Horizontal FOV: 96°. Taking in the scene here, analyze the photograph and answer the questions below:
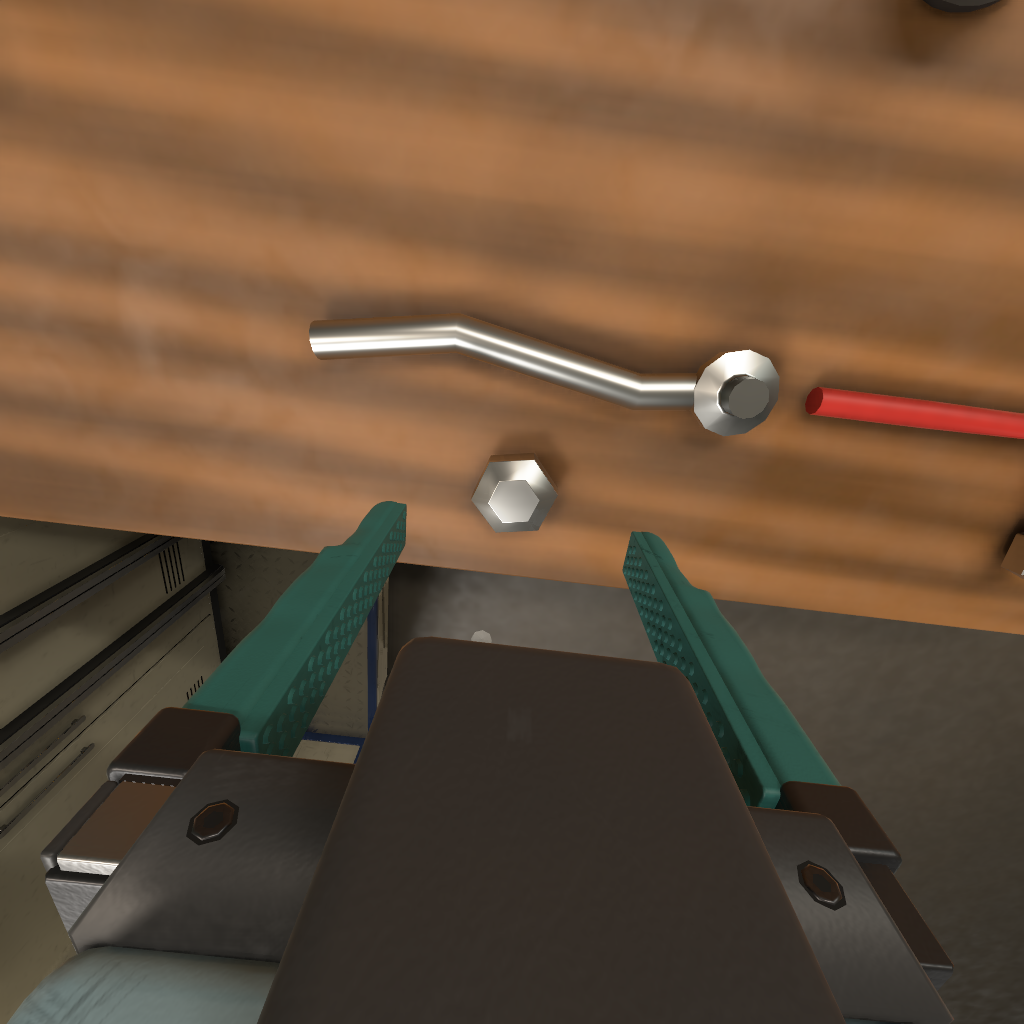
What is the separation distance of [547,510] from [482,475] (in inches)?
1.39

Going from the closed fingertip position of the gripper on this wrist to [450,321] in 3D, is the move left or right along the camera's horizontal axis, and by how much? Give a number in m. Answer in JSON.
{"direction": "left", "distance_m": 0.027}

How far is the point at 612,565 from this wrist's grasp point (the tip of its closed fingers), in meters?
0.10

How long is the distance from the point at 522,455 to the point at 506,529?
1.44 inches

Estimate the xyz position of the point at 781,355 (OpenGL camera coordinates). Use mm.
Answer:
(119, 69, -204)

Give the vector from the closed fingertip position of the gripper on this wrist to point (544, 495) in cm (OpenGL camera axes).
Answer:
(1.3, 1.7, -4.6)

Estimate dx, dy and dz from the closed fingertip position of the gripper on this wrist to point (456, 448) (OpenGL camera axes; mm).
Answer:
(-29, 40, -55)

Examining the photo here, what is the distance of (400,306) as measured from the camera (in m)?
0.20

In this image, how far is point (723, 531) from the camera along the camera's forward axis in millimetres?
237

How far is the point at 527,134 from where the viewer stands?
17.6 centimetres

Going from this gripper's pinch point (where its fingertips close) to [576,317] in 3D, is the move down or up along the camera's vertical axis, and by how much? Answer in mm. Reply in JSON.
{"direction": "up", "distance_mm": 94}

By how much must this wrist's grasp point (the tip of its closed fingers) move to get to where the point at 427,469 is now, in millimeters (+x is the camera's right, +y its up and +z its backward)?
(-44, 30, -60)

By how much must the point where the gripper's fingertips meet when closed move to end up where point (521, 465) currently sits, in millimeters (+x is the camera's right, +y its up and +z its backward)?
(3, 31, -44)

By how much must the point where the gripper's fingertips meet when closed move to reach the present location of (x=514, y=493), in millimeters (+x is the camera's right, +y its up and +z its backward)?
(-1, 18, -44)

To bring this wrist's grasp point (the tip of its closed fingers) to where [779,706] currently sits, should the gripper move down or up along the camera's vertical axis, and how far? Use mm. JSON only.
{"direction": "down", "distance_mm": 29}

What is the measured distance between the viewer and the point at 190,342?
0.21 m

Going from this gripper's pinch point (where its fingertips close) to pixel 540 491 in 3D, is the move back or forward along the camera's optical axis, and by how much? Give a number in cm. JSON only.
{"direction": "forward", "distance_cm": 4.5}

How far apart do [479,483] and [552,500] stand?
3.5cm

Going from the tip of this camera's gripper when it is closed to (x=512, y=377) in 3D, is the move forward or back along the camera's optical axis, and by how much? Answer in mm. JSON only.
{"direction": "forward", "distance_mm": 42}

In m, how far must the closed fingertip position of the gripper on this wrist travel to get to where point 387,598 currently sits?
1.01
